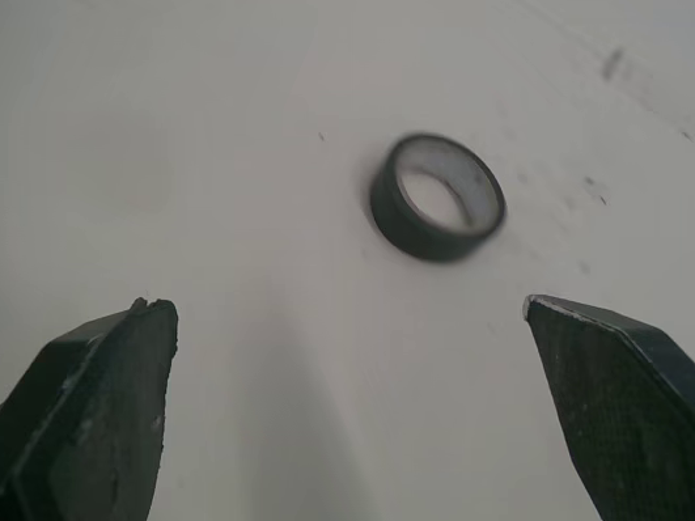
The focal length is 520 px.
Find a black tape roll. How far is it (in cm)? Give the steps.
Pixel: (436, 156)
Endpoints: (389, 154), (479, 244)
Size in pixels = √((479 − 389)² + (244 − 154)²) = 127 px
True size ≈ 4.5 cm
Depth = focal length × true size / size in pixels = 520 × 4.5 / 127 = 18.4 cm
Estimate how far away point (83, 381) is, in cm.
6.3
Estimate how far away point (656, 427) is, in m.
0.063
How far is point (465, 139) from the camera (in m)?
0.220
